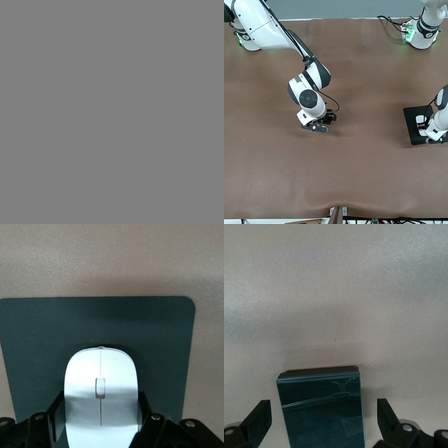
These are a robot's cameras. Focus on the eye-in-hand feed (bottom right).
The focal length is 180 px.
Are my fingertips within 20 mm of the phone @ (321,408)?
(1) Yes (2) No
1
